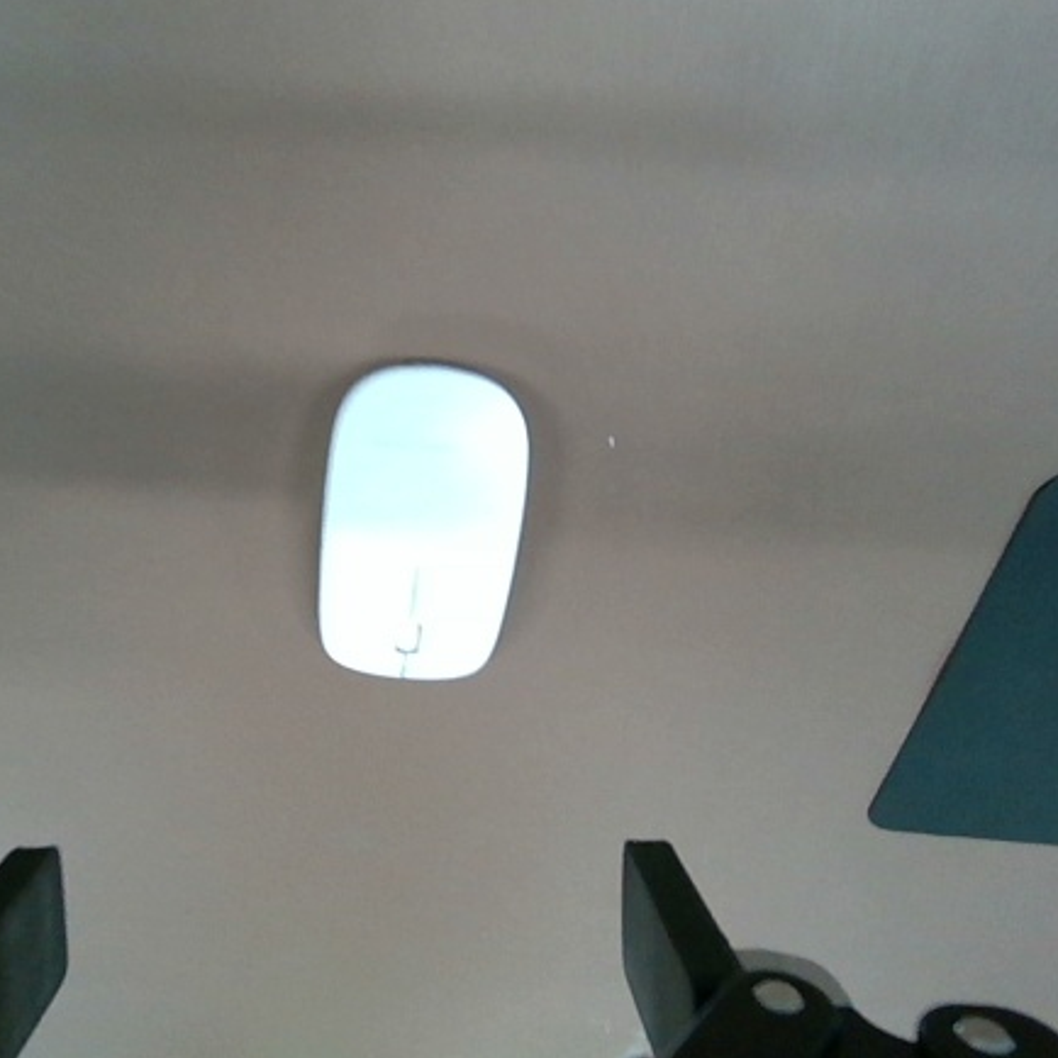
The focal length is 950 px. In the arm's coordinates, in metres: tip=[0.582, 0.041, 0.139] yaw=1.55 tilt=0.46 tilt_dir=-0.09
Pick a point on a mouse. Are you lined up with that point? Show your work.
Mouse: at (427, 525)
Going straight down, the gripper lands at: (382, 485)
Error right in the picture ≈ 0.012 m
Error up in the picture ≈ -0.013 m
Picture right, in the arm's axes = (cos(yaw), sin(yaw)) = (cos(1.55), sin(1.55)) = (0.021, 1.000)
Picture up, in the arm's axes = (-sin(yaw), cos(yaw)) = (-1.000, 0.021)
Move = error right × picture right + error up × picture up = 0.012 × (0.021, 1.000) + (-0.013) × (-1.000, 0.021) = (0.013, 0.012) m
Goal = tip + move = (0.582, 0.041) + (0.013, 0.012) = (0.595, 0.053) m
Length of the move = √(0.013² + 0.012²) = 0.018 m
Lined up (within 0.02 m)? 0.018 < 0.02, so yes
